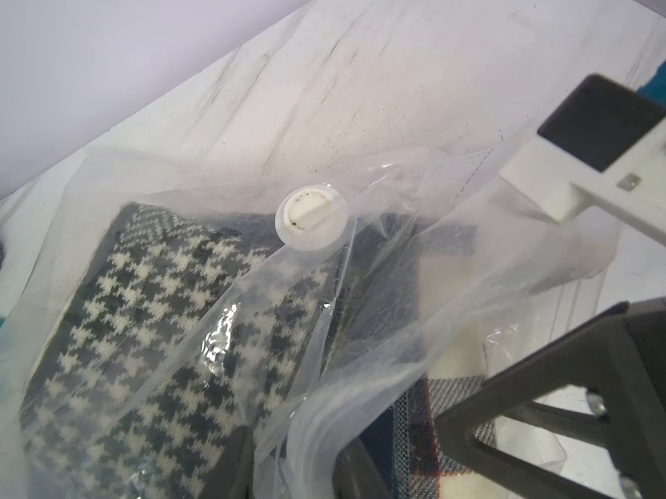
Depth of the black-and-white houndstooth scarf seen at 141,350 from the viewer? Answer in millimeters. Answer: 221 millimeters.
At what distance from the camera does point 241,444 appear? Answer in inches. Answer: 3.2 inches.
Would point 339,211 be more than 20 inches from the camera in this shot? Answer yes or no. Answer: No.
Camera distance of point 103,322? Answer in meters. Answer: 0.234 meters.
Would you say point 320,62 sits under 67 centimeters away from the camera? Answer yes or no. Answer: Yes.
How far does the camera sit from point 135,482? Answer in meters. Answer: 0.189 meters.
